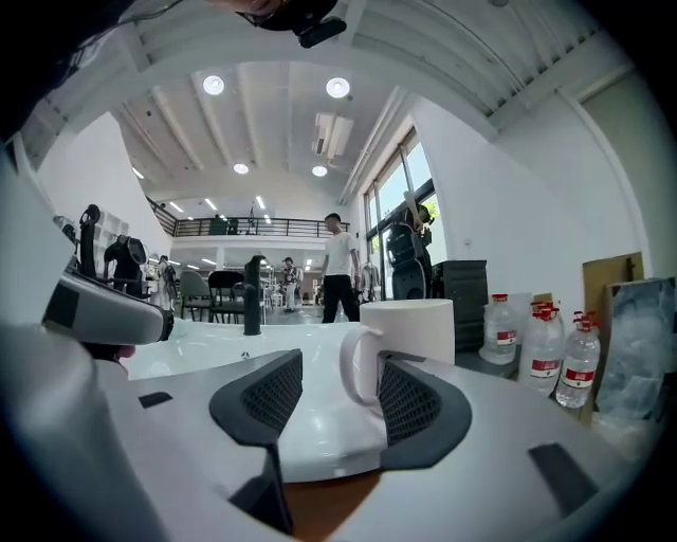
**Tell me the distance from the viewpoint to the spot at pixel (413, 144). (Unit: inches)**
123.5in

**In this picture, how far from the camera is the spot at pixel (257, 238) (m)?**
5.924m

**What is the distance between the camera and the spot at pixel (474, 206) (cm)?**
166.6cm

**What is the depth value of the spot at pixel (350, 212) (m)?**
6.865m

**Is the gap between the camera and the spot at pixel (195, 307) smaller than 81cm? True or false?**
false

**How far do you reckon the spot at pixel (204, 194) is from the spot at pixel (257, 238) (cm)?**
333.6cm

